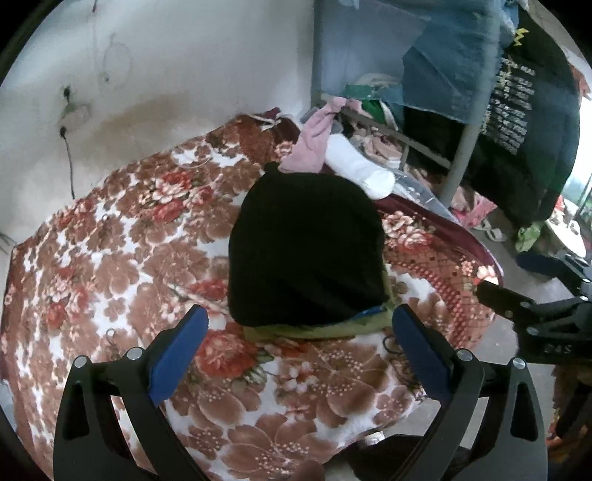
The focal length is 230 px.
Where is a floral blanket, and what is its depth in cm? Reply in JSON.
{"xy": [118, 266], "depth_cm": 55.7}
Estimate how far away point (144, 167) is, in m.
0.813
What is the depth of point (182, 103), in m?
0.781
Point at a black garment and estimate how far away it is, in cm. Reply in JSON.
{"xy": [307, 238], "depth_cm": 32.5}
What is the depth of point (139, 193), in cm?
77.2
